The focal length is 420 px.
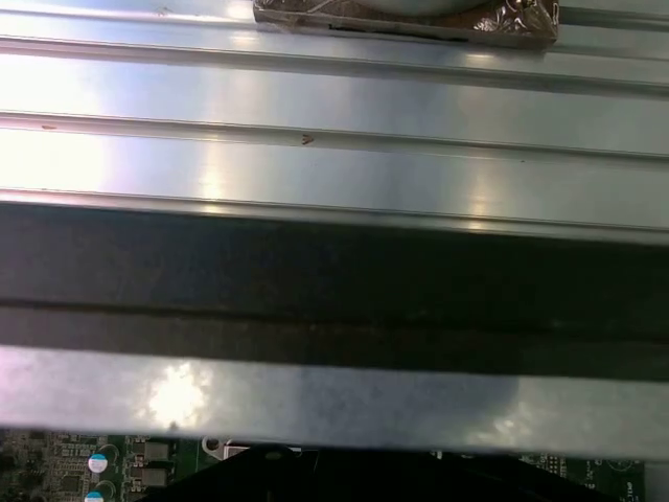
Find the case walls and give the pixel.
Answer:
[336,283]

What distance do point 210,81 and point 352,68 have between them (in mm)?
75

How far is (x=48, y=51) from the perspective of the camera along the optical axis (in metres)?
0.213

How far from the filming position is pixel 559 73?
22.5cm

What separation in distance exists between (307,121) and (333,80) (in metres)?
0.027

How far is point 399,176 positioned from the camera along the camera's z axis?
0.218 meters

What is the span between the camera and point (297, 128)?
8.56 inches

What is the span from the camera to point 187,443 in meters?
0.176

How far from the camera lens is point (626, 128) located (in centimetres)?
22.5

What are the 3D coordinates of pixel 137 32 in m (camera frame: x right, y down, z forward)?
(-0.102, -0.117, 0.216)

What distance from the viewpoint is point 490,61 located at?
22.3cm

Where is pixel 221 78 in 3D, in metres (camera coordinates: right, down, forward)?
(-0.058, -0.093, 0.217)

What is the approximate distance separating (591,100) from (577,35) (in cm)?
3.8

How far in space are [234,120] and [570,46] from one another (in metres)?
0.188

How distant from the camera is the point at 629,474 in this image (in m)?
0.181
